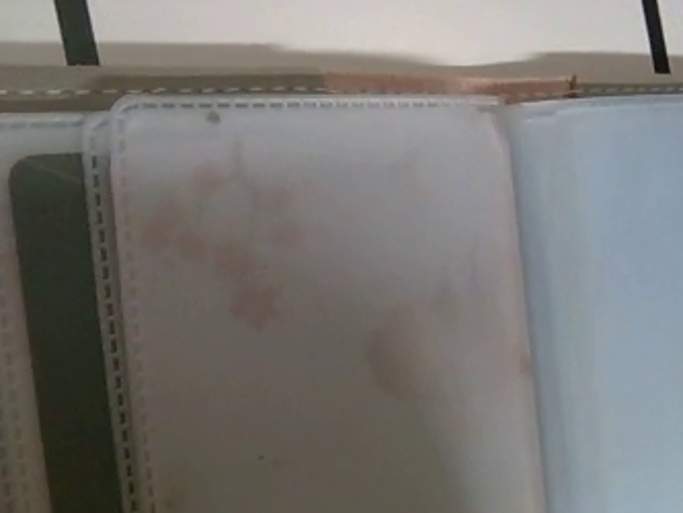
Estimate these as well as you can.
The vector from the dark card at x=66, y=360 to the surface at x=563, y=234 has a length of 7.1 centimetres.
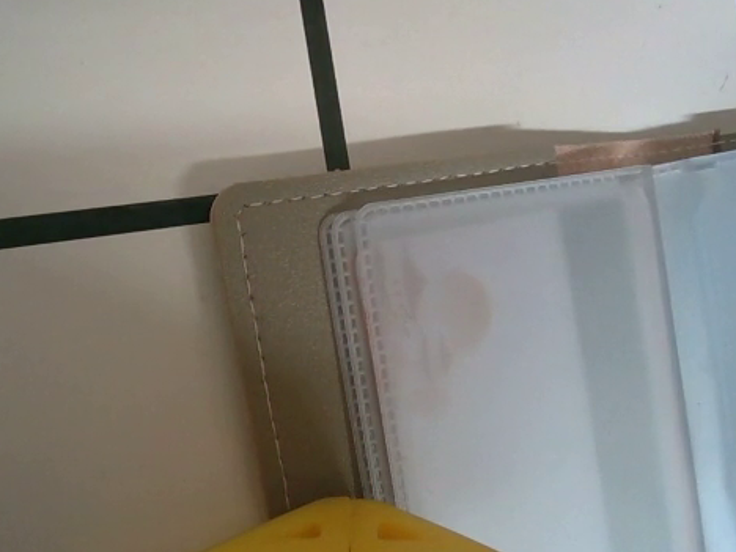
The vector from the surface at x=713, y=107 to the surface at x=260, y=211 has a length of 10.1 centimetres.
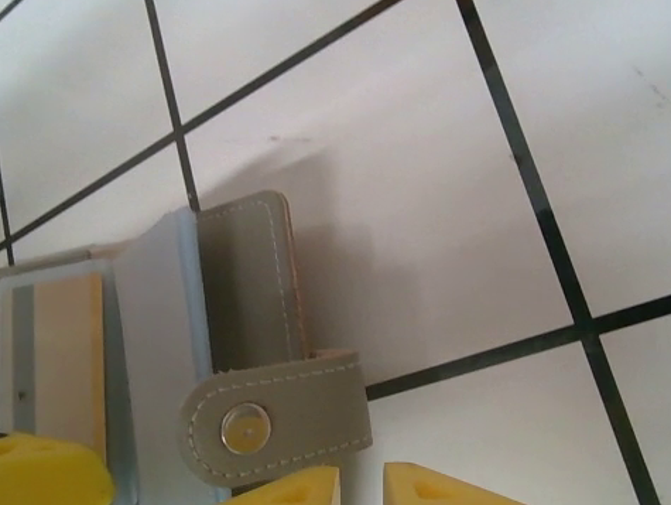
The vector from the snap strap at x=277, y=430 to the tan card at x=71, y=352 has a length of 11.0 centimetres.
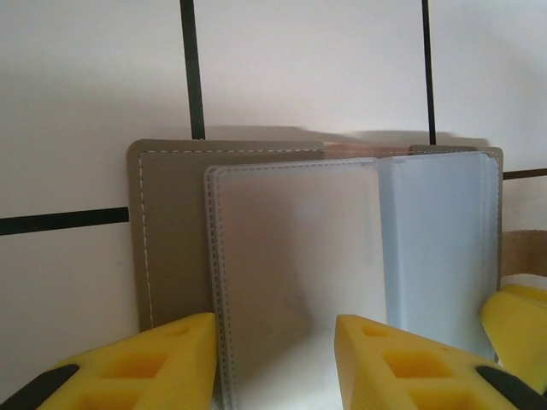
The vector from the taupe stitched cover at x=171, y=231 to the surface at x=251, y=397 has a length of 5.3 centimetres.
